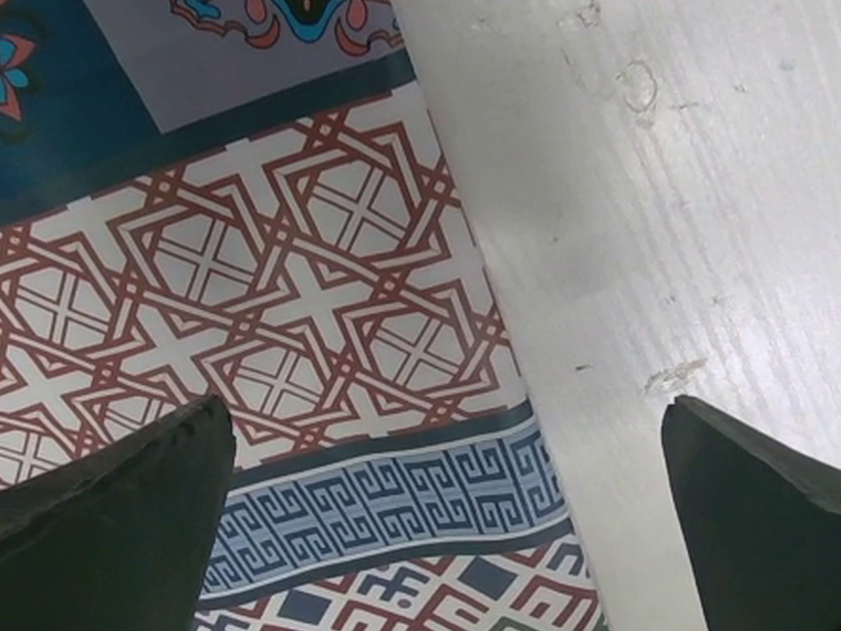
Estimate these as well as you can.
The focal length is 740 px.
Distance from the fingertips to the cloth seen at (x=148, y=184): 8.1 cm.
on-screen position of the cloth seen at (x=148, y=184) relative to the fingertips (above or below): Above.
